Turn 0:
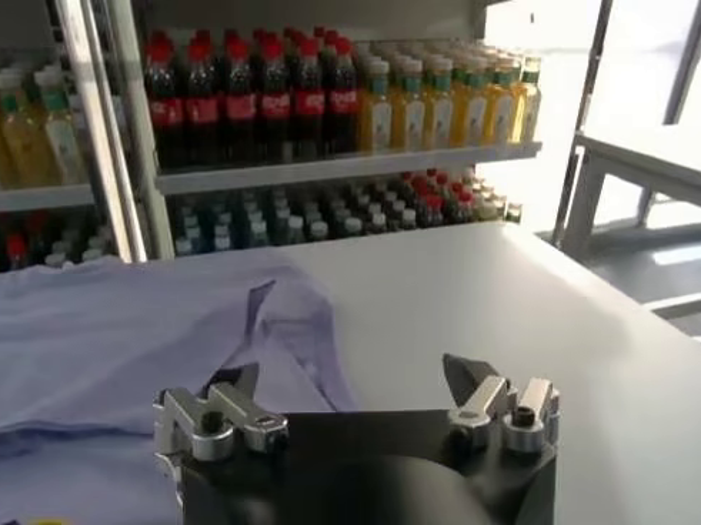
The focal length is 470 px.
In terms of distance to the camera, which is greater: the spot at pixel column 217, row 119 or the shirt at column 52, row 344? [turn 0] spot at pixel column 217, row 119
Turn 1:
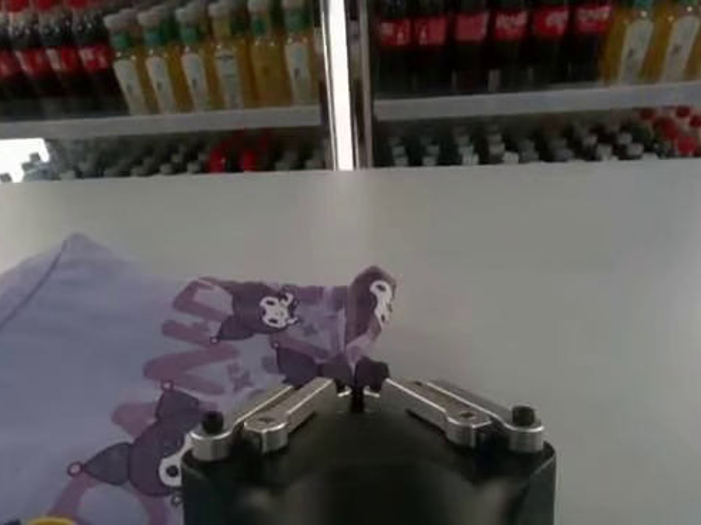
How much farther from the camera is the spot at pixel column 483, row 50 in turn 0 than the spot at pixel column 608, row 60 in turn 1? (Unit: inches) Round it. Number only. 10
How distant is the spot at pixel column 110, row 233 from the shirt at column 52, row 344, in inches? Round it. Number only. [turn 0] 22
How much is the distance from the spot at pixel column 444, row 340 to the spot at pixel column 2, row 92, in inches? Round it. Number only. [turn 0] 35
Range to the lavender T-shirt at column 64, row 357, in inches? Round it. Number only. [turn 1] 10
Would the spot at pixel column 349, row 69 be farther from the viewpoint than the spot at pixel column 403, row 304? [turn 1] Yes
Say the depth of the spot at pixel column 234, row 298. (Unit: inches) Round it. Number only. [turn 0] 16
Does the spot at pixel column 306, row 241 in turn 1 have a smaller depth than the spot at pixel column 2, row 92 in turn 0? Yes
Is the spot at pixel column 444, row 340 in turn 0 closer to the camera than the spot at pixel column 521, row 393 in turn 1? No
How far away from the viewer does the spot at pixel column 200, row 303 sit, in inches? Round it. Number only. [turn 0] 15
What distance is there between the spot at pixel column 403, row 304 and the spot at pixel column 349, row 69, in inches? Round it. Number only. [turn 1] 25
